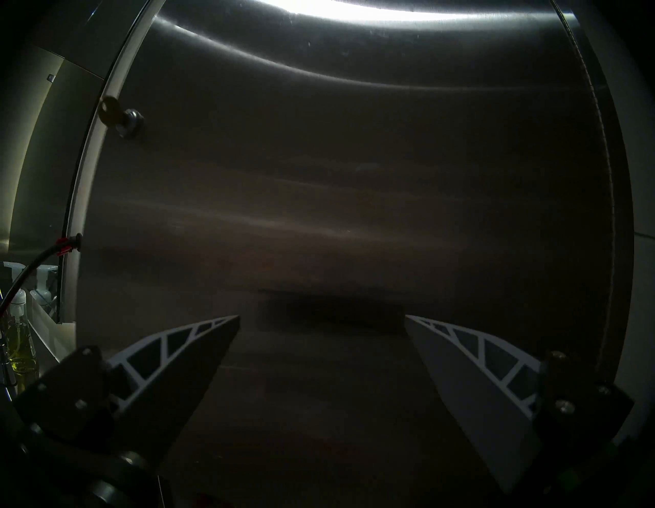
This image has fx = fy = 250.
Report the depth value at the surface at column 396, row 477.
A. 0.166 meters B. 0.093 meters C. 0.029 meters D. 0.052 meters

A

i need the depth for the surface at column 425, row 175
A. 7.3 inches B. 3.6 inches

A

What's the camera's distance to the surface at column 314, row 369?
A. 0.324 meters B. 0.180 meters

B

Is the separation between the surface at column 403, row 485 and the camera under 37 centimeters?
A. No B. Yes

B

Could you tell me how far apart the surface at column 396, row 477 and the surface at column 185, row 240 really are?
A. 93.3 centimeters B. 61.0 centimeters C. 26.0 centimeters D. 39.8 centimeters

C

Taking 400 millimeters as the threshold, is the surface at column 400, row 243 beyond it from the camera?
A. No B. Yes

A

